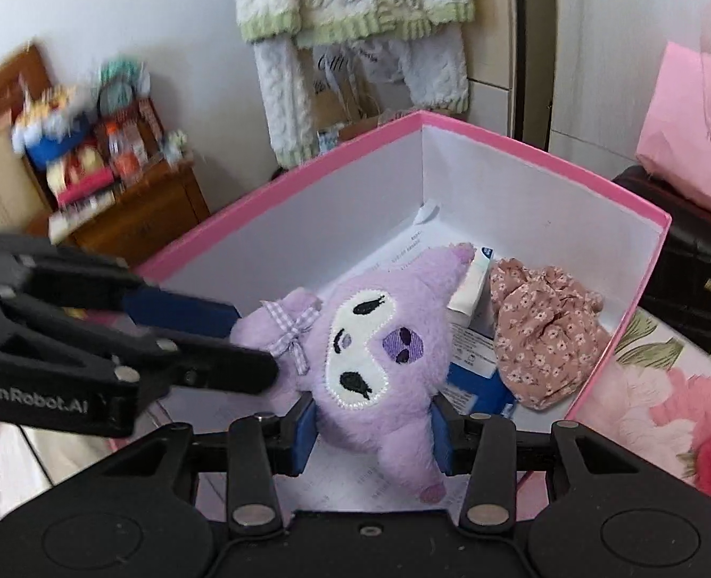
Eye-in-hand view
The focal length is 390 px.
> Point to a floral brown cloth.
(544,339)
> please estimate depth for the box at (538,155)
About 22.7 cm
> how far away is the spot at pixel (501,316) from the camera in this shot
About 22.6 cm
